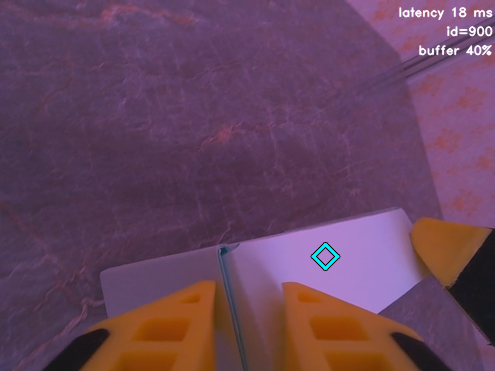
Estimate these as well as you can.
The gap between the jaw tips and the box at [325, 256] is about 0.04 metres.
